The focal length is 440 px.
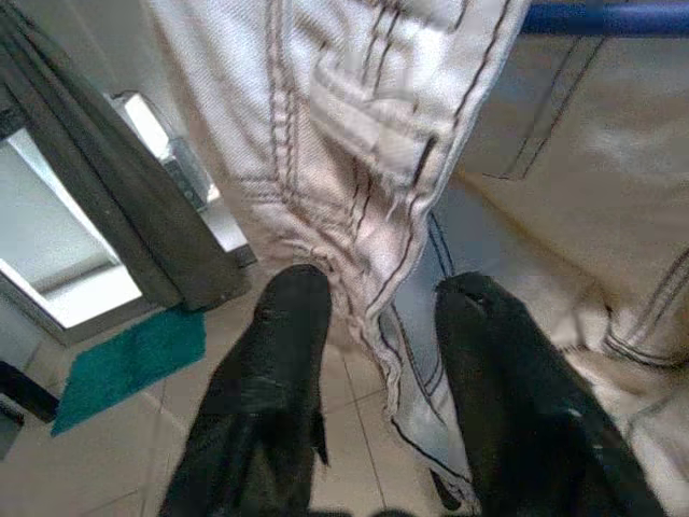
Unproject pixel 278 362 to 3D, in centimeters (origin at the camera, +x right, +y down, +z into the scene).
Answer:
(-1.1, 1.6, 6.6)

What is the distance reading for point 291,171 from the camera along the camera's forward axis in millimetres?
161

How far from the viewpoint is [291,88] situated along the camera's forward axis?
14.1 centimetres

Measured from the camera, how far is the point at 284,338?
0.227 ft

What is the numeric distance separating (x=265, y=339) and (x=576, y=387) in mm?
47

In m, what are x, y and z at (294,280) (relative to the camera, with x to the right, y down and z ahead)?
(-0.012, 0.004, 0.091)

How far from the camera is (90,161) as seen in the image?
3.489 feet

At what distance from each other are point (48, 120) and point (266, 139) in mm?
1138

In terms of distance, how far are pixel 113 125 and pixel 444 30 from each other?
115.3 cm

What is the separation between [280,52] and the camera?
13.6 cm

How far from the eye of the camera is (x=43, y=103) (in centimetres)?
100.6

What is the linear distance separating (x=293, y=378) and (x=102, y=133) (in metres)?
1.190

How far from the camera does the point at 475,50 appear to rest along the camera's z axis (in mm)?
99

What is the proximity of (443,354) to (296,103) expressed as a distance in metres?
0.095

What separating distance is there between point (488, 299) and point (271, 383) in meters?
0.042

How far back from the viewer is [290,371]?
0.214ft

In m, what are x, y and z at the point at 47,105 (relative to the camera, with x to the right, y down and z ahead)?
(-0.717, -0.362, 1.009)

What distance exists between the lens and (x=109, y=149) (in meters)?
1.052
